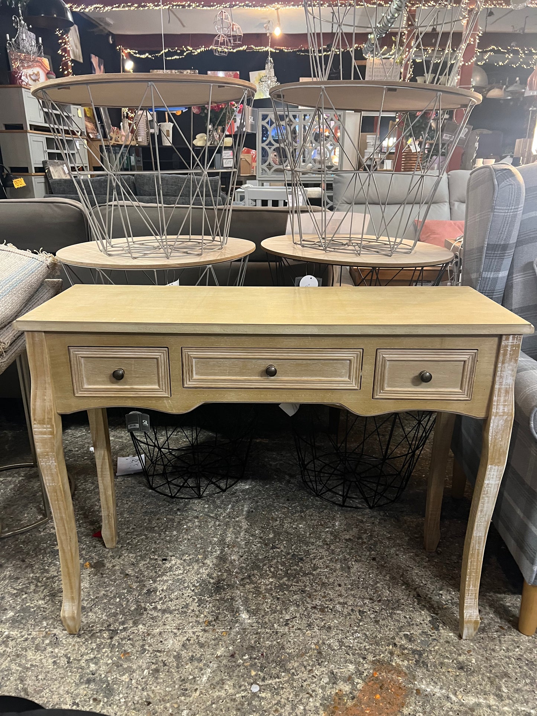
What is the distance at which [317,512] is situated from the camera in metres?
1.52

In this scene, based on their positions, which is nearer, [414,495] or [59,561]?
[59,561]

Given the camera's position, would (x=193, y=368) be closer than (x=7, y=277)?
Yes

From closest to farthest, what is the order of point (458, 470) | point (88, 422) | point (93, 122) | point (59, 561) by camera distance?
point (59, 561)
point (458, 470)
point (88, 422)
point (93, 122)

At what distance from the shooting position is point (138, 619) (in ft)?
3.79

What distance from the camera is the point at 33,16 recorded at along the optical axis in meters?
5.21

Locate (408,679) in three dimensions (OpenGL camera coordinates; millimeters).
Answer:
(275, -634, -1023)

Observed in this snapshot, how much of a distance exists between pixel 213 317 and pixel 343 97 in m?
0.57

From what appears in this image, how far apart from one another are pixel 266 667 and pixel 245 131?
1183mm

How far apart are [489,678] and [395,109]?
50.2 inches

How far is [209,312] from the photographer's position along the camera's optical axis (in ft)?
3.27

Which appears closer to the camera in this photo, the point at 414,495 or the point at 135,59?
the point at 414,495

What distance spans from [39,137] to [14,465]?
510 cm

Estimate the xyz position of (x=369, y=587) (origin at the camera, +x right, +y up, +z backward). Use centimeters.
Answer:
(24, -55, -125)

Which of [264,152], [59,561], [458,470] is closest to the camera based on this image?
[59,561]

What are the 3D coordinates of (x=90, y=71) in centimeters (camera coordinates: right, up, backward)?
(-254, 409, -741)

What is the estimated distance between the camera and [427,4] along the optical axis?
564 cm

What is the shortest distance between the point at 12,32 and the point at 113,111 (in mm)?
3205

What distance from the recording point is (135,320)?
3.08ft

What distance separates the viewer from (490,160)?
4598 millimetres

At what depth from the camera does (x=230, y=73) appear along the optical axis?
7.82m

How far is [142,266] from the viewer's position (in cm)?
108

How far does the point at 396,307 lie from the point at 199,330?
1.29 ft
